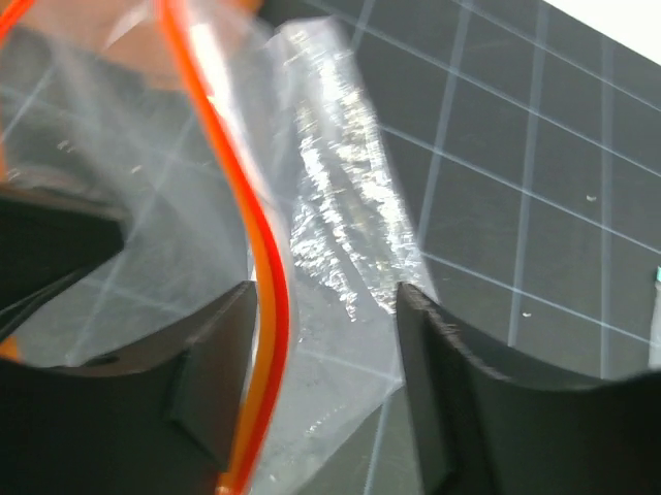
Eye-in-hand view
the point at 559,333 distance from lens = 14.6 inches.
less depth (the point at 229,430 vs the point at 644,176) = The point at 229,430.
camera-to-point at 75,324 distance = 10.1 inches.
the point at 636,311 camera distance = 16.1 inches.
